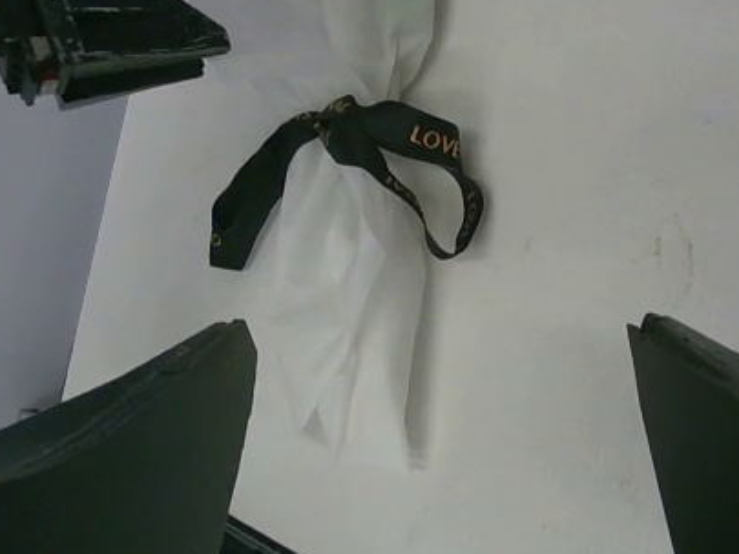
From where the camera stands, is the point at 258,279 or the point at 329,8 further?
the point at 258,279

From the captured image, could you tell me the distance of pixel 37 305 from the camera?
0.833m

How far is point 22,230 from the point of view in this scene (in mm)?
807

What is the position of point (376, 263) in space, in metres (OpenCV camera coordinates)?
(0.006, -0.008, 0.411)

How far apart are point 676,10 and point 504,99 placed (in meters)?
0.113

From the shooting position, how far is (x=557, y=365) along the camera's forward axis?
15.00 inches

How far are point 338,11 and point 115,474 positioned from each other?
1.371ft

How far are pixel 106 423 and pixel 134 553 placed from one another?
18mm

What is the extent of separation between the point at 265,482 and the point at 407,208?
23.2 centimetres

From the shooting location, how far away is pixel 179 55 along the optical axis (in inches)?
14.27

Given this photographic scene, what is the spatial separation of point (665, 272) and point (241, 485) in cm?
34.2

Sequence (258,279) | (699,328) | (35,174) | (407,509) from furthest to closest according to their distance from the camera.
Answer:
1. (35,174)
2. (258,279)
3. (407,509)
4. (699,328)

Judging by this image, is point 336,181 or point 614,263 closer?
point 614,263

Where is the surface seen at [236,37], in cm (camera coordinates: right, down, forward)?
(-10.5, -19.4, 58.0)

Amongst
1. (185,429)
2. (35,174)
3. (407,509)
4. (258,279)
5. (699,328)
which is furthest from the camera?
(35,174)

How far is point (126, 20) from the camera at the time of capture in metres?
0.343

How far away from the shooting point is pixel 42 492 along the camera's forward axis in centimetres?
7.8

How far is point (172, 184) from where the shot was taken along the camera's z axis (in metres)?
0.676

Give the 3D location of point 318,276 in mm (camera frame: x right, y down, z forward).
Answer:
(-30, -1, 444)

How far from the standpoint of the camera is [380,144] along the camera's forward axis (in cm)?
41.9

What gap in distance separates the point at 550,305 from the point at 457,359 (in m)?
0.069

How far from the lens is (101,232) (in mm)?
753
